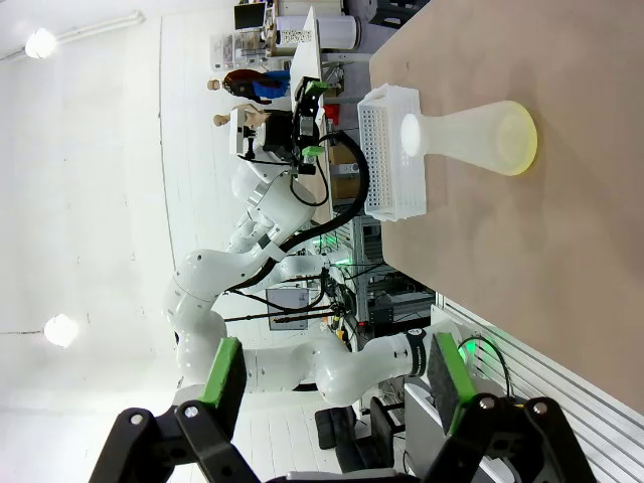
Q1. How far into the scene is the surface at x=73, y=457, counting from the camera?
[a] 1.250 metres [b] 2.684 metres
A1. b

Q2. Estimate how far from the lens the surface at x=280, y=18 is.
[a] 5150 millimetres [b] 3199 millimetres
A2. b

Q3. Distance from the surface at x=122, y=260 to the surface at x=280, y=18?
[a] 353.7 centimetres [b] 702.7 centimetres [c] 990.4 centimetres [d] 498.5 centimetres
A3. a

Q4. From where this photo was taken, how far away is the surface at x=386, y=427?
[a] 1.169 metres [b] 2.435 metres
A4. b

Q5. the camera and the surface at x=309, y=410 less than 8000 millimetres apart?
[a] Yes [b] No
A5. a

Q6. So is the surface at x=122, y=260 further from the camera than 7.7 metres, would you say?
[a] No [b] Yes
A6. a

